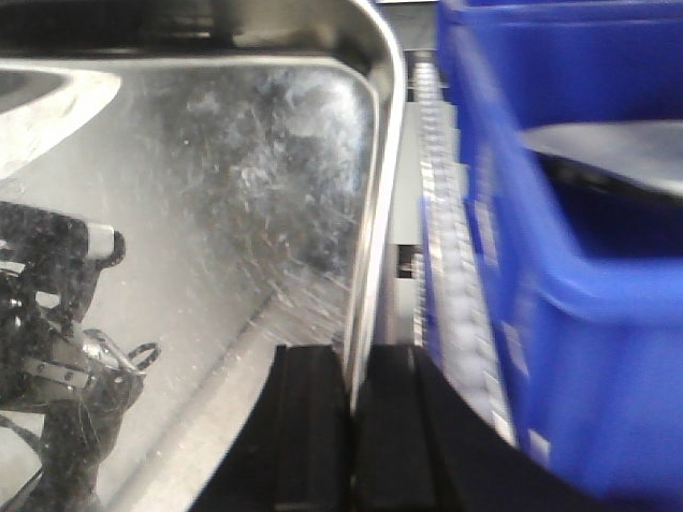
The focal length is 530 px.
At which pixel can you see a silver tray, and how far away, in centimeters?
(235, 191), 21.1 centimeters

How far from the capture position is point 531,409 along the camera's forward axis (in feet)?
1.027

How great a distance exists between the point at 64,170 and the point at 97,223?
0.106ft

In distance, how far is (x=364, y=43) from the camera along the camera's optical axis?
0.655 feet

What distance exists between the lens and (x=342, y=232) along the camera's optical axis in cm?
19.0

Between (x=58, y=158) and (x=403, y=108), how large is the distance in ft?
0.469

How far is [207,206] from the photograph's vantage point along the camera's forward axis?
0.210 meters

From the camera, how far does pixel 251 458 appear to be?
0.272 feet

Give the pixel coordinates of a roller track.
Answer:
[454,267]

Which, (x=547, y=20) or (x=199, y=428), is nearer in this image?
(x=199, y=428)

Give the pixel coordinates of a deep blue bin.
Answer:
(578, 213)

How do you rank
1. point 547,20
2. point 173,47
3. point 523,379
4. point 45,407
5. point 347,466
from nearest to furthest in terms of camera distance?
point 347,466 < point 45,407 < point 173,47 < point 523,379 < point 547,20

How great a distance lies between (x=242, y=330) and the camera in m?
0.194

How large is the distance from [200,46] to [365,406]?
18.6 cm

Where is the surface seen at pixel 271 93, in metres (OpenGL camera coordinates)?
(-0.029, 0.067, -0.218)

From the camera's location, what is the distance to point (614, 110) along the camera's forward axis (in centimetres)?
59.6

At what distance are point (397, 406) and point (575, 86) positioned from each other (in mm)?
580

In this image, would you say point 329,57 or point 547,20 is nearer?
point 329,57

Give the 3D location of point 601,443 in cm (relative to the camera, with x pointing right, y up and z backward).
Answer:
(13.5, -9.8, -28.2)

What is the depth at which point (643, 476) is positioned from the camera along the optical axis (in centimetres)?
30.1
